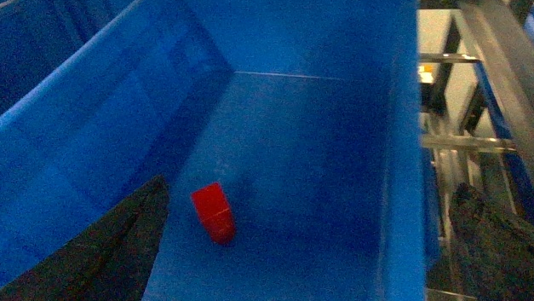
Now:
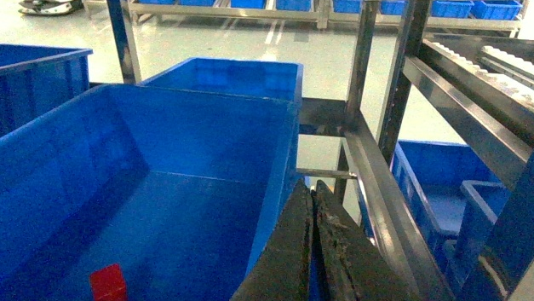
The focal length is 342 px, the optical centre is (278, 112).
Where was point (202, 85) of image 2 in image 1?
out of view
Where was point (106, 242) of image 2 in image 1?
[202, 155]
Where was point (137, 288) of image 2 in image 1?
[241, 205]
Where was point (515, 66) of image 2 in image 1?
out of view
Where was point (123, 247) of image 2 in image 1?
[220, 160]
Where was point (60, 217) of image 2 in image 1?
[153, 130]
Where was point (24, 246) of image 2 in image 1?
[126, 163]
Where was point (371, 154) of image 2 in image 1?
[502, 30]
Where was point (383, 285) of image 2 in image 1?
on the gripper
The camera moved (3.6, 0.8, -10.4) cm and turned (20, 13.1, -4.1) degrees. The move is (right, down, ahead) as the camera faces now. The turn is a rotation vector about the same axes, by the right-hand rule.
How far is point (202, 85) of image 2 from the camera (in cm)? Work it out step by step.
In image 1: out of view, so can't triangulate
Depth ≈ 101.9 cm
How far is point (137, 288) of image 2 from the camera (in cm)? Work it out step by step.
In image 1: (241, 205)
Lens distortion: small
With the camera's turn undone = (241, 205) rotated by (-20, -13.1, 4.1) degrees = (129, 358)
Disparity in y = 358 - 288 = 70 px
Pixels from centre = 358 - 112 = 246 px
Depth = (focal length * move down - pixels from centre * move ahead) / disparity = (342 * 0.8 - 246 * (-10.4)) / 70 = (273.6 - (-2558.4)) / 70 = 2832 / 70 = 40.5 cm
